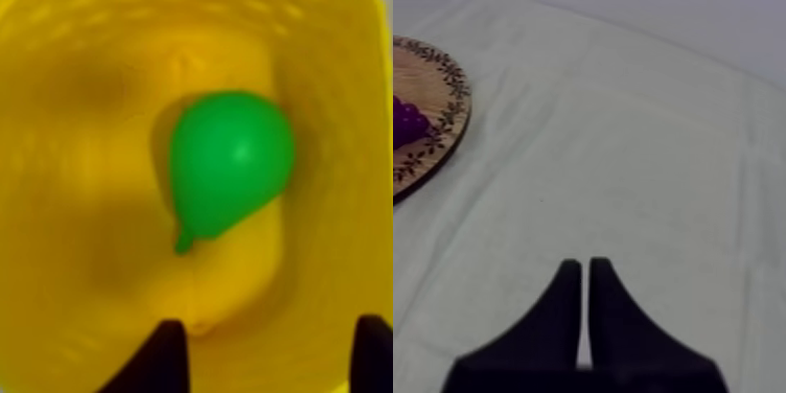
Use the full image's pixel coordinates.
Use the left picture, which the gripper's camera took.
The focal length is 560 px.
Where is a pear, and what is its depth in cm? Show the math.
Position in the image: (229, 162)
Opposite edges: (224, 91), (237, 222)
Span in the image = √((237 - 224)² + (222 - 91)²) = 132 px
Real span ≈ 7.0 cm
Distance from the camera = focal length × real span / span in the image = 560 × 7.0 / 132 = 29.7 cm
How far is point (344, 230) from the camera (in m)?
0.280
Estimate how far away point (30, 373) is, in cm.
23.0
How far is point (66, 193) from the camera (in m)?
0.316
